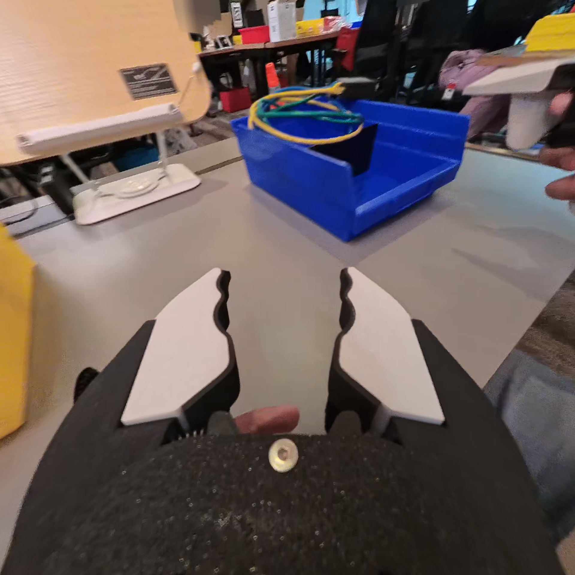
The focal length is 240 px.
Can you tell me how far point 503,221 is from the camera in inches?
12.59

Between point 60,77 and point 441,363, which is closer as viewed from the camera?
point 441,363

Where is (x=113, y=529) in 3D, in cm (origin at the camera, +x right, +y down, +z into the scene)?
(-2.9, 4.0, 4.0)

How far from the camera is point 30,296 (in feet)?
0.996

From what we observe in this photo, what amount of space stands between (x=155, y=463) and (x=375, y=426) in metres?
0.053

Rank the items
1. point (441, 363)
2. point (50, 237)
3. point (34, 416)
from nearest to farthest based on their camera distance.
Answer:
point (441, 363) < point (34, 416) < point (50, 237)

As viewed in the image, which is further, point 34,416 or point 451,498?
point 34,416

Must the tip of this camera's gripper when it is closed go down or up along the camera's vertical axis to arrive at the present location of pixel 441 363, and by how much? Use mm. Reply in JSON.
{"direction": "down", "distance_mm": 33}

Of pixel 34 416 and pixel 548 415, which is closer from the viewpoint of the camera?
pixel 34 416

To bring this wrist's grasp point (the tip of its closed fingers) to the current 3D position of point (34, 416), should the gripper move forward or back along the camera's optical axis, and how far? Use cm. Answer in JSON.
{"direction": "forward", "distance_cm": 5.8}

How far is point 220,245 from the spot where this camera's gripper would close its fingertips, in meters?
0.225

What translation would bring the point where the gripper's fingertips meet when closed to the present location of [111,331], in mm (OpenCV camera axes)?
(-185, 56, 112)

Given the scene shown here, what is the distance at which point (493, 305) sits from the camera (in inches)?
9.19

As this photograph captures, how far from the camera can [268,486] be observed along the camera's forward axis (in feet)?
0.146

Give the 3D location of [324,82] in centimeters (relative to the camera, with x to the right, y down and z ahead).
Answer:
(62.8, -345.7, 406.3)

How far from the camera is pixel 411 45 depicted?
253.5cm

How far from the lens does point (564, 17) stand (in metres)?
1.021

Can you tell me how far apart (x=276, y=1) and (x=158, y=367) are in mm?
3029

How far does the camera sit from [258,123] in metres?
0.350

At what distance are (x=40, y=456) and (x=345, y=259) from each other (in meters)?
0.325

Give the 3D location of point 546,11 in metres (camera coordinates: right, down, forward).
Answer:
(1.417, -1.511, 1.322)

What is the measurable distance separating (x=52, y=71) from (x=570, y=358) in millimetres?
1526

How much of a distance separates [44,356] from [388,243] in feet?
1.314

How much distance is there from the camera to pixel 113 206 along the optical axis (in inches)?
17.57

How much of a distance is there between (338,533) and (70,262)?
0.450 m

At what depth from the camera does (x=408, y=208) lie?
0.361 metres

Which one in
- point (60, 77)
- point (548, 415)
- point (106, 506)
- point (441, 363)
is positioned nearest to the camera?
point (106, 506)
